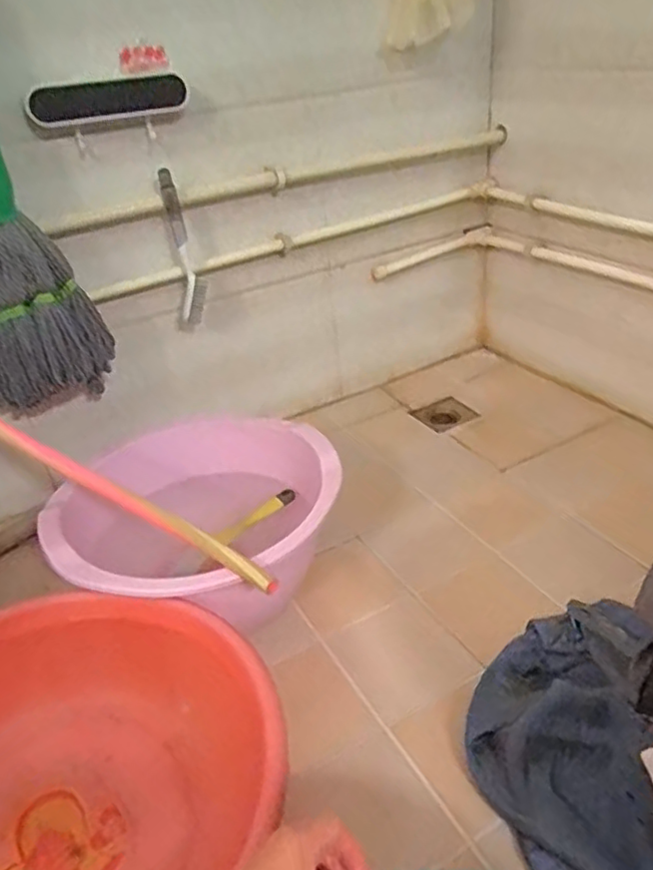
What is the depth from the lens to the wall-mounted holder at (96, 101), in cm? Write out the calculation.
Edge pixels: (25, 110), (188, 92)
Physical span parallel to the image plane ~ 23.5 cm
Span in the image = sqrt((188 - 25)**2 + (110 - 92)**2) = 164 px
Focal length ~ 660 px
Distance = focal length * physical span / span in the image = 660 * 23.5 / 164 = 94.6 cm
